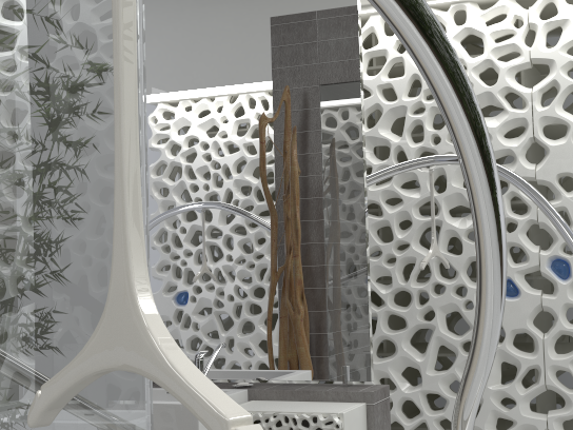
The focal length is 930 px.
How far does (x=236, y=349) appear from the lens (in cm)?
389

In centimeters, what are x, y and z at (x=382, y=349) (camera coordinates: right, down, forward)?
(67, 94, 649)

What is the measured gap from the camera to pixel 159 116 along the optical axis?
409 centimetres

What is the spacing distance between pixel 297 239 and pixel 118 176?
116 inches

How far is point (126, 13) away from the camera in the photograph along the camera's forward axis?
88cm

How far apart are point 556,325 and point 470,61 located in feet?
5.63

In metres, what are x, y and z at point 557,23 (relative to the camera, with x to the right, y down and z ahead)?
(1.66, -1.17, 5.61)

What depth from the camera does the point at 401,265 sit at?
5.97 metres

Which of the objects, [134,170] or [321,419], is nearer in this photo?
[134,170]

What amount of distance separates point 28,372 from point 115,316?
3.27ft

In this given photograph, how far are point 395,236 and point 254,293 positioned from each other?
2266 mm

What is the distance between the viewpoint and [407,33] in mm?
1239

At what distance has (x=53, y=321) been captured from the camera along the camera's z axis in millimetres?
1854

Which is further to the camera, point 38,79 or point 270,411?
point 270,411

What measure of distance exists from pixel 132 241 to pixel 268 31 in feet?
10.3

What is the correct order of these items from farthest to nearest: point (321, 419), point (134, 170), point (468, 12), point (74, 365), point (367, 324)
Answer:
point (468, 12)
point (367, 324)
point (321, 419)
point (74, 365)
point (134, 170)

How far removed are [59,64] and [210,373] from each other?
2.25 m

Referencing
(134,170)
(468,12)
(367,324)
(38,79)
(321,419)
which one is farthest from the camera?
(468,12)

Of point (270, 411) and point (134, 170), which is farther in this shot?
point (270, 411)

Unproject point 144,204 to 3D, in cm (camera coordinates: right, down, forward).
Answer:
(-32, -2, 217)

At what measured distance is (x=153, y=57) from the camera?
4.12 m

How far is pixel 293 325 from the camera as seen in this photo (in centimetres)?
379

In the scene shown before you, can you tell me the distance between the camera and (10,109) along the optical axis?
5.81ft
